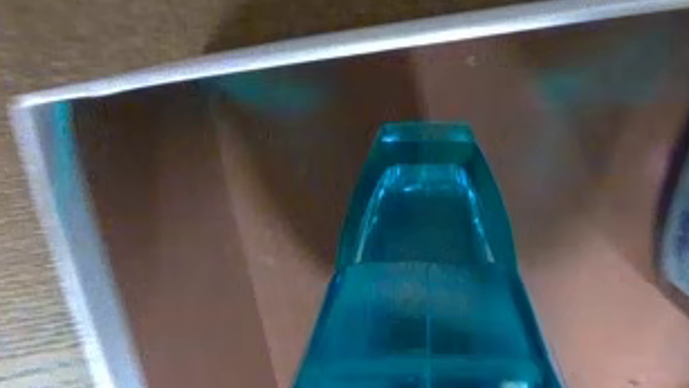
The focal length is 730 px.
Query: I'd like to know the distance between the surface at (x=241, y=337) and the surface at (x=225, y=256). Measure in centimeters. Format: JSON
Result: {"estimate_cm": 2.4}
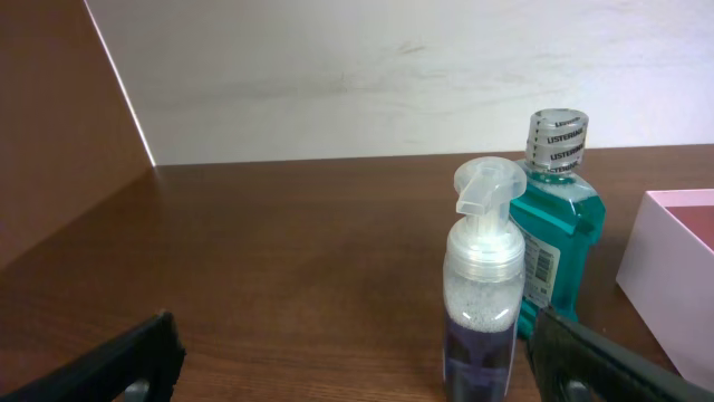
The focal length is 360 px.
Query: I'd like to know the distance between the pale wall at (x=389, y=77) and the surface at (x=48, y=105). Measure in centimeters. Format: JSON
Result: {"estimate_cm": 52.4}
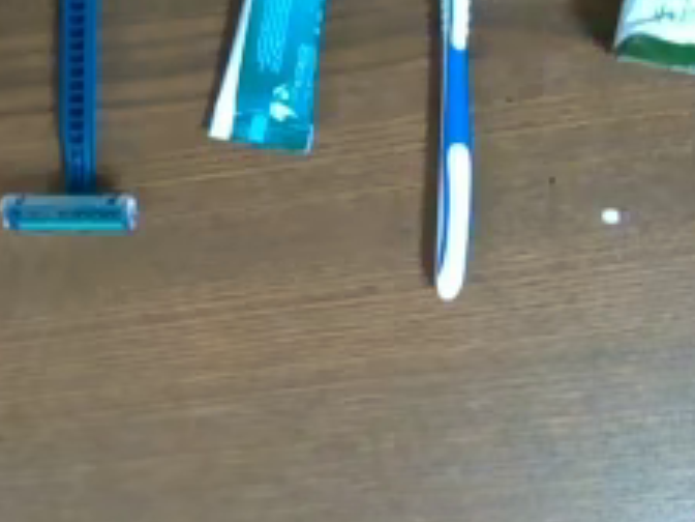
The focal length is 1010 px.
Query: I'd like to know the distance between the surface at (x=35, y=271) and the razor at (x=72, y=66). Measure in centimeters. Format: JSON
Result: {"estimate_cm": 7.0}
